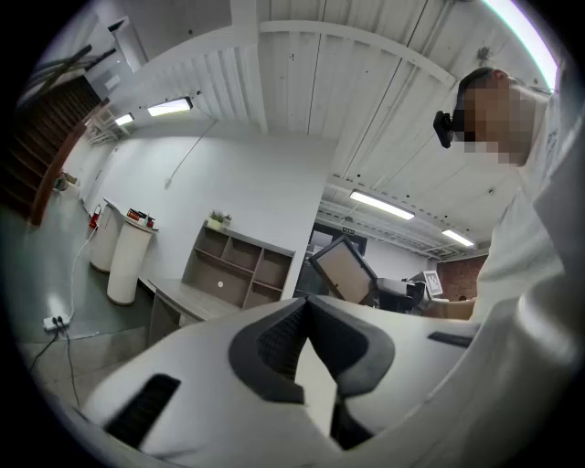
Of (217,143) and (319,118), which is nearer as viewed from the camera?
(319,118)

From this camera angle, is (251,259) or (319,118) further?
(319,118)

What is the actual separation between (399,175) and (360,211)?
123.7 cm

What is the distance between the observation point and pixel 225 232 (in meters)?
1.127

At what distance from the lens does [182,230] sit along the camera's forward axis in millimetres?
1191

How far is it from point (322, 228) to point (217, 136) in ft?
10.543

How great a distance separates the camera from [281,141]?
1.553 m

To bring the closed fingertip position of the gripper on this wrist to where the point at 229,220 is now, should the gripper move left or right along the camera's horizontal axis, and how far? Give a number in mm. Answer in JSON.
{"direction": "left", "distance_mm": 615}

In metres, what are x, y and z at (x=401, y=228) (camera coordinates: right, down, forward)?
(2.477, -0.071, 2.775)

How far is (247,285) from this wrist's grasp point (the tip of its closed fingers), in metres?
1.142

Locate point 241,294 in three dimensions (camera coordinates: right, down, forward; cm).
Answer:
(-46.2, 53.5, 106.6)

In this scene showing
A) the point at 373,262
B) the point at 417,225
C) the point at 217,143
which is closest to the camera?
the point at 217,143

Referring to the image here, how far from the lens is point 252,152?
1.483 meters

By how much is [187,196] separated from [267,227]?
1.014m

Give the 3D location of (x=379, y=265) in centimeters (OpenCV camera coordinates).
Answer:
(247.0, 99.4, 365.2)

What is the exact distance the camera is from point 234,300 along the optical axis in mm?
1048

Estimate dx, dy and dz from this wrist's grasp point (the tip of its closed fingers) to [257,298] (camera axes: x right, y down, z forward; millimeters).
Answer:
(-330, 499, 944)

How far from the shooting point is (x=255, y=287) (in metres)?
1.066

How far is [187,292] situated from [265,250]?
71.5 cm

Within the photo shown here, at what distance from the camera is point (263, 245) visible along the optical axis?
1.107 meters

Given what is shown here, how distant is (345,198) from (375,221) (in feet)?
3.107

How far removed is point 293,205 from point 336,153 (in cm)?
115.8

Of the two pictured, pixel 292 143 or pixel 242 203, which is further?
pixel 292 143

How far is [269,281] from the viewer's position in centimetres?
109.4

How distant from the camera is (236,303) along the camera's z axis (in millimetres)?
1042

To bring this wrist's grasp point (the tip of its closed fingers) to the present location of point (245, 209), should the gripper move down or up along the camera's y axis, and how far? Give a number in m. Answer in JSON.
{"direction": "up", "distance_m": 0.270}

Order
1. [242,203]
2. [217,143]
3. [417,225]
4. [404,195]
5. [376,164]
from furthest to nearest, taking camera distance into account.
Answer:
[417,225]
[404,195]
[376,164]
[217,143]
[242,203]
